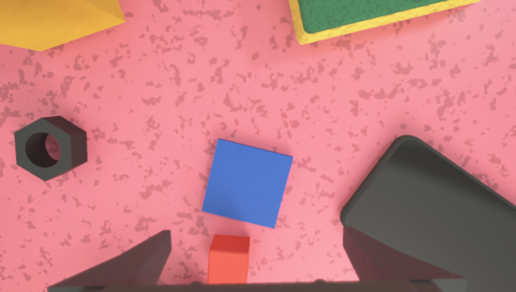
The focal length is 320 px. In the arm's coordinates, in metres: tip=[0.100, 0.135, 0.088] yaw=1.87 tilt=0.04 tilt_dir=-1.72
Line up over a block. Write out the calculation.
Block: at (228, 259)
Spot straight below the gripper: (259, 200)
Gap right in the picture ≈ -0.017 m
Gap up in the picture ≈ -0.028 m
Picture right, in the arm's axes = (cos(yaw), sin(yaw)) = (cos(1.87), sin(1.87)) = (-0.295, 0.956)
Picture up, in the arm's axes = (-sin(yaw), cos(yaw)) = (-0.956, -0.295)
Move = gap right × picture right + gap up × picture up = -0.017 × (-0.295, 0.956) + (-0.028) × (-0.956, -0.295) = (0.032, -0.008) m
Target = tip + move = (0.100, 0.135) + (0.032, -0.008) = (0.132, 0.127) m
Length of the move = √(0.032² + (-0.008)²) = 0.033 m
Lined up before moving (within 0.02 m)? 0.033 ≥ 0.02, so no
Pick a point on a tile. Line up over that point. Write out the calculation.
Tile: at (246, 183)
Spot straight below the gripper: (259, 200)
Gap right in the picture ≈ -0.007 m
Gap up in the picture ≈ 0.011 m
Picture right, in the arm's axes = (cos(yaw), sin(yaw)) = (cos(1.87), sin(1.87)) = (-0.295, 0.956)
Picture up, in the arm's axes = (-sin(yaw), cos(yaw)) = (-0.956, -0.295)
Move = gap right × picture right + gap up × picture up = -0.007 × (-0.295, 0.956) + 0.011 × (-0.956, -0.295) = (-0.008, -0.010) m
Target = tip + move = (0.100, 0.135) + (-0.008, -0.010) = (0.092, 0.125) m
Length of the move = √((-0.008)² + (-0.010)²) = 0.013 m
Lined up before moving (within 0.02 m)? 0.013 < 0.02, so yes
